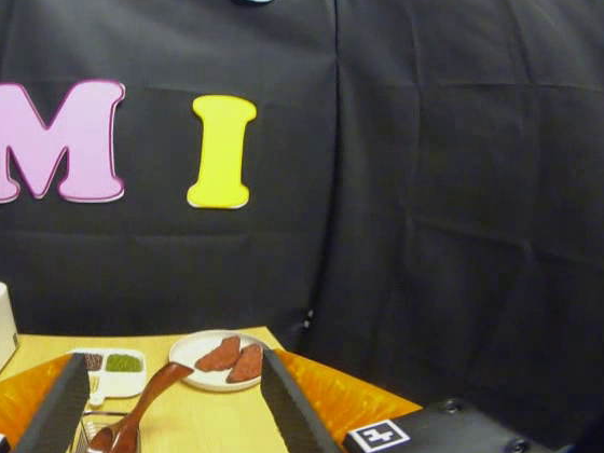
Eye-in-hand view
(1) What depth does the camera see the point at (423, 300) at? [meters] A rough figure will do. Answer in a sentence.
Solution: The point at (423, 300) appears at a camera distance of 0.80 m.
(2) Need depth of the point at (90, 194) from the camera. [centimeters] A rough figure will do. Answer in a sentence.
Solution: Looking through the camera, the point at (90, 194) is about 64 cm away.
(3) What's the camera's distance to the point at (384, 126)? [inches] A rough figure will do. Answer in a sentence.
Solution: Measured from the camera, the point at (384, 126) is 34 in away.
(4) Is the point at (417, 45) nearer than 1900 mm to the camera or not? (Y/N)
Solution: Y
